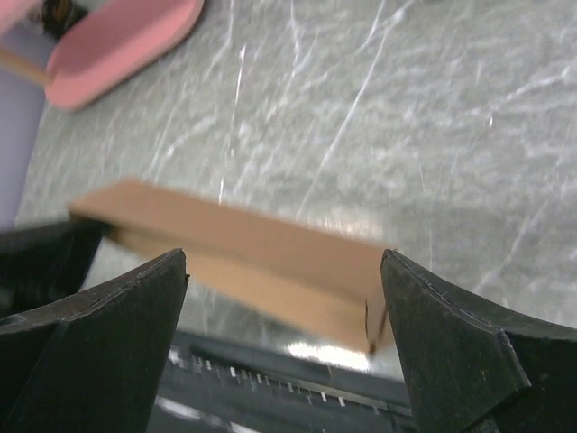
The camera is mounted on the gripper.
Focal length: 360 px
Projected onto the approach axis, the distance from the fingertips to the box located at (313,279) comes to 18 millimeters.
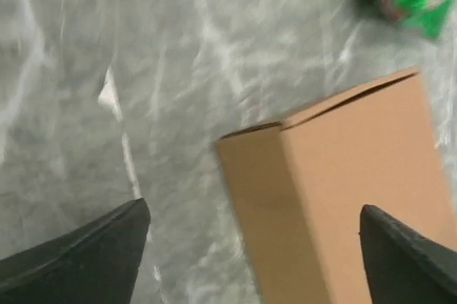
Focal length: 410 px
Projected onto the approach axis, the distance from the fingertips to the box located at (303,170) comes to 68 millimeters.
